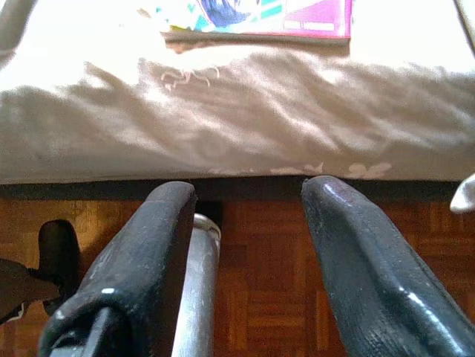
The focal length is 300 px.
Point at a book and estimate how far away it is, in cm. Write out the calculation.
Position in the image: (188, 20)
Edge pixels: (161, 22), (350, 22)
Span in pixels = 350 - 161 = 189 px
Real span ≈ 14.1 cm
Distance = focal length × real span / span in pixels = 300 × 14.1 / 189 = 22.4 cm
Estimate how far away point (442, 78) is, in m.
0.228
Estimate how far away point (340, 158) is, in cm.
26.7
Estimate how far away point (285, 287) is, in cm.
74.3
